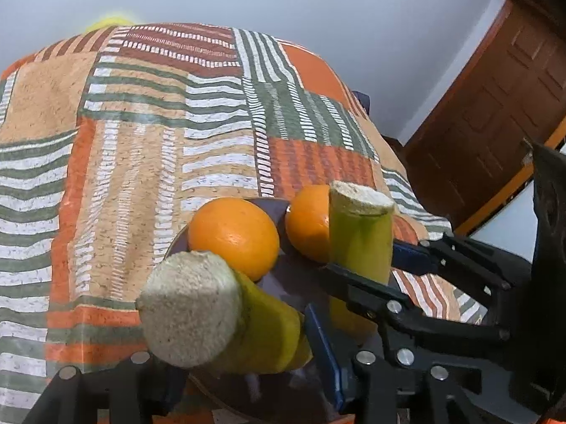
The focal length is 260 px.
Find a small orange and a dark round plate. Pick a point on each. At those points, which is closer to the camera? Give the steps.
Small orange: at (233, 228), depth ~ 16.0 cm
Dark round plate: at (287, 399), depth ~ 13.1 cm
Comparison: 13.1 < 16.0
Closer: dark round plate
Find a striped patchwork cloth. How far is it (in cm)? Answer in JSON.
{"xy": [72, 177], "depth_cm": 18.3}
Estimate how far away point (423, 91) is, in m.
1.382
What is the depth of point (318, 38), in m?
0.947
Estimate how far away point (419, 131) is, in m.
1.612
